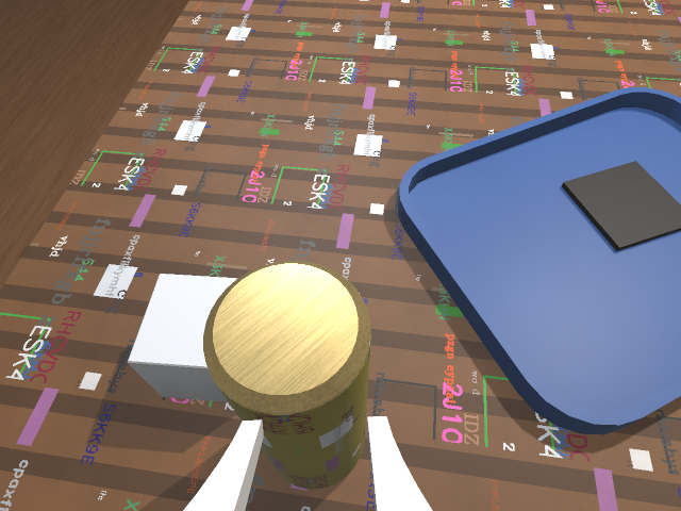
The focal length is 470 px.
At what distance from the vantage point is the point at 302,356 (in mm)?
139

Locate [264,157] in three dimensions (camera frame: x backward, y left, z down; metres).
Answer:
(-0.382, 0.062, -0.080)

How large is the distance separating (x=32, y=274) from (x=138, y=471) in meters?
0.16

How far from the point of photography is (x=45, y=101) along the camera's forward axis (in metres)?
1.63

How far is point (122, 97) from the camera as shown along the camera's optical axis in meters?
1.64

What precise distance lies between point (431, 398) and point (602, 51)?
39.3 cm

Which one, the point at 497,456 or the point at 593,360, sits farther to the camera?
the point at 593,360

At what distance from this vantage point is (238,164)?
1.240 feet

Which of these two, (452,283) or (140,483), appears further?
(452,283)

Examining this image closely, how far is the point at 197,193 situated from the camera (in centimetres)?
36.1

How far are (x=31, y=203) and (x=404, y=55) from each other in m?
1.31

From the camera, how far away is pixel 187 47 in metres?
0.48

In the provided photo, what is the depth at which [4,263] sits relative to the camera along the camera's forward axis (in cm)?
123.7

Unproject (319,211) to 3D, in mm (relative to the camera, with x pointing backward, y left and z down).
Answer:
(-347, 15, -33)

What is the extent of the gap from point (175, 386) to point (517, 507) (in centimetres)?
18.6

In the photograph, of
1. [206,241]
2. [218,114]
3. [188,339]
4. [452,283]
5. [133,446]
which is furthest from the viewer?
[218,114]

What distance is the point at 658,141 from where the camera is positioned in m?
0.38

